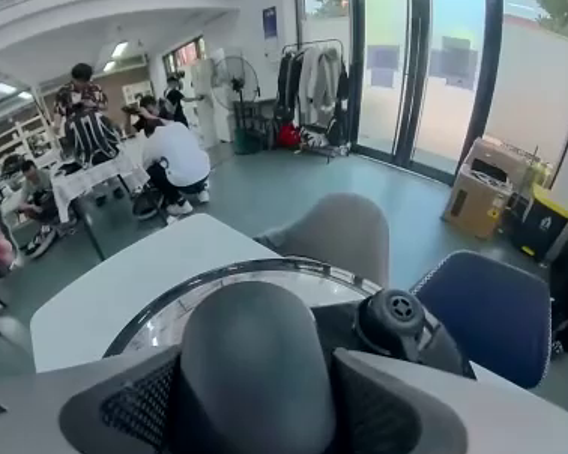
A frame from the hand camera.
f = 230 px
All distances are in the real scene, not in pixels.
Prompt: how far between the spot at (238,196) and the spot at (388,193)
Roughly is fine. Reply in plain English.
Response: The distance of the spot at (238,196) from the spot at (388,193) is about 2.0m.

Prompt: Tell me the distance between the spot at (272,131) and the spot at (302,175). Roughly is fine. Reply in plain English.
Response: Straight-line distance, the spot at (272,131) to the spot at (302,175): 1.7m.

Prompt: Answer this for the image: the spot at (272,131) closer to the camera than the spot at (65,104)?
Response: Nope.

